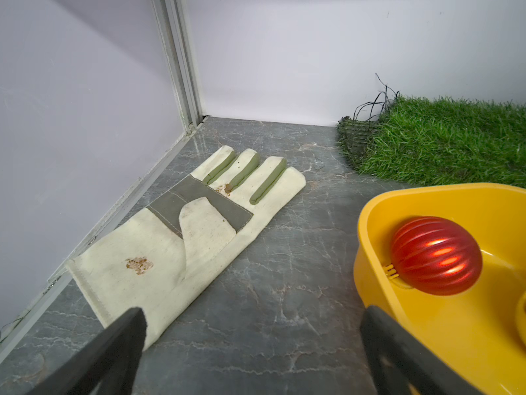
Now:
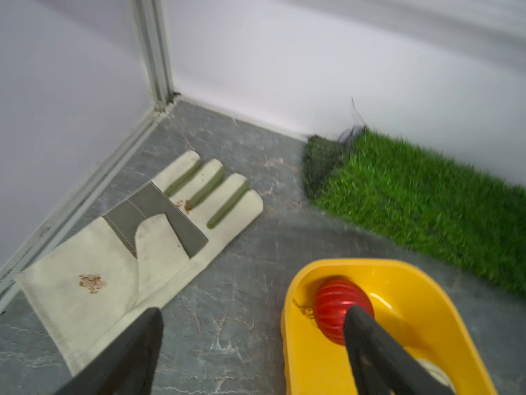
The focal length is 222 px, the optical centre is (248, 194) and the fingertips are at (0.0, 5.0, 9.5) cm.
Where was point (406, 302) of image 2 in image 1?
[515, 245]
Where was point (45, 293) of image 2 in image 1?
[93, 276]
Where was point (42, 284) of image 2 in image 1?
[90, 269]
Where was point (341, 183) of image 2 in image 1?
[387, 137]
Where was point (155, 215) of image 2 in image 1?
[196, 199]
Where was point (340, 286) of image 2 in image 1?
[420, 220]
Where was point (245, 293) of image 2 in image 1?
[304, 261]
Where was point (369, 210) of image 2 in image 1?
[427, 157]
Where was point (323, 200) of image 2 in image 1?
[371, 160]
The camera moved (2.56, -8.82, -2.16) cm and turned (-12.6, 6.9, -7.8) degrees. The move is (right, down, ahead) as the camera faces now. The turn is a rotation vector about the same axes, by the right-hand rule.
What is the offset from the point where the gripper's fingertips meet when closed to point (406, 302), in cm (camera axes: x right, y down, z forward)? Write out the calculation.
In image 1: (515, 245)
Lens distortion: small
With the camera's turn undone = (515, 245) rotated by (12.6, -6.9, 7.8) degrees = (445, 221)
Parallax in y = 221 - 302 = -81 px
Pixels from centre = 221 - 194 = 27 px
Depth = (focal length * move down - pixels from centre * move ahead) / parallax = (222 * (-8.82) - 27 * (-2.16)) / (-81) = (-1958.04 - (-58.32)) / (-81) = -1899.72 / (-81) = 23.5 cm
Right of the camera ≈ 16.7 cm
Down from the camera ≈ 10.7 cm
From the fingertips = (right, down, depth) - fingertips = (16.7, 10.7, 23.5) - (0.0, 5.0, 9.5) = (16.7, 5.7, 14.0) cm
Between the fingers? no
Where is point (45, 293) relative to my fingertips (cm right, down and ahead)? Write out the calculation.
In image 1: (93, 276)
Lens distortion: small
With the camera's turn undone = (93, 276) rotated by (12.6, -6.9, 7.8) degrees = (51, 205)
Parallax in y = 205 - 293 = -88 px
Pixels from centre = 205 - 194 = 11 px
Depth = (focal length * move down - pixels from centre * move ahead) / parallax = (222 * (-8.82) - 11 * (-2.16)) / (-88) = (-1958.04 - (-23.76)) / (-88) = -1934.28 / (-88) = 22.0 cm
Right of the camera ≈ -20.2 cm
Down from the camera ≈ 9.2 cm
From the fingertips = (right, down, depth) - fingertips = (-20.2, 9.2, 22.0) - (0.0, 5.0, 9.5) = (-20.2, 4.2, 12.5) cm
Between the fingers? no
